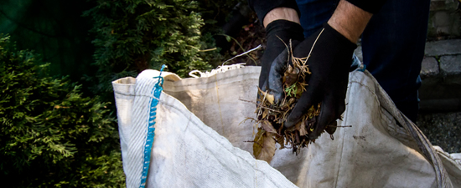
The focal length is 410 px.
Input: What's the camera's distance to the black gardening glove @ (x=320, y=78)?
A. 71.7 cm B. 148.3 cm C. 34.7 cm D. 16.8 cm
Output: A
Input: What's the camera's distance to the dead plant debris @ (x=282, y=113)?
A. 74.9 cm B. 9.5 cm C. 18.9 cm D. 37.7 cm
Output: A
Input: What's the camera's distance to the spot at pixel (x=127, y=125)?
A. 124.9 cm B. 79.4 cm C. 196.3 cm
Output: B
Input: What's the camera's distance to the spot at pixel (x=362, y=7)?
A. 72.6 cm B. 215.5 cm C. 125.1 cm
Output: A
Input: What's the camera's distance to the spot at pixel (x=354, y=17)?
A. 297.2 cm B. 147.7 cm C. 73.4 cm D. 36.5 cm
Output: C
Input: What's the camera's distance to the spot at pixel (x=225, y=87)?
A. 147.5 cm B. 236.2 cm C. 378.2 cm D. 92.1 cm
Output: D
